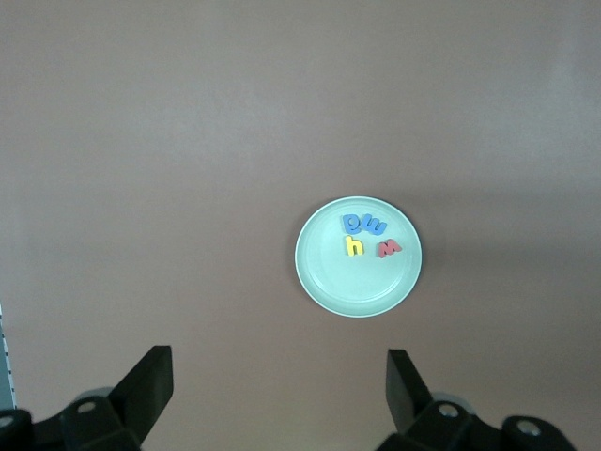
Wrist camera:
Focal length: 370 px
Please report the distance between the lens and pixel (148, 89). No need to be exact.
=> Maybe 59 cm.
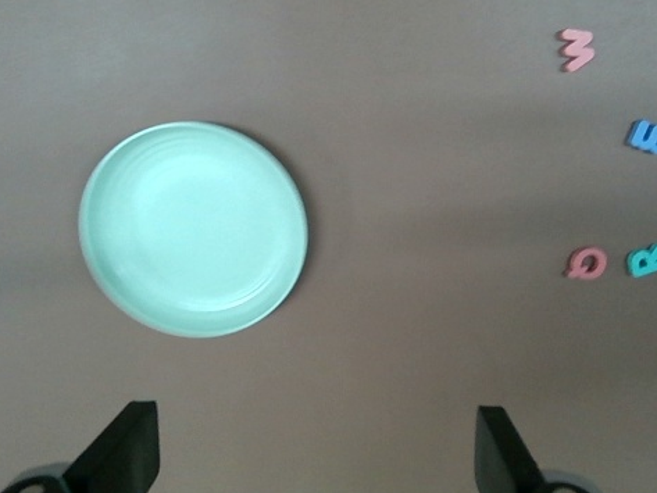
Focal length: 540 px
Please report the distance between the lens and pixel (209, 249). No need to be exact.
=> Maybe 51 cm.
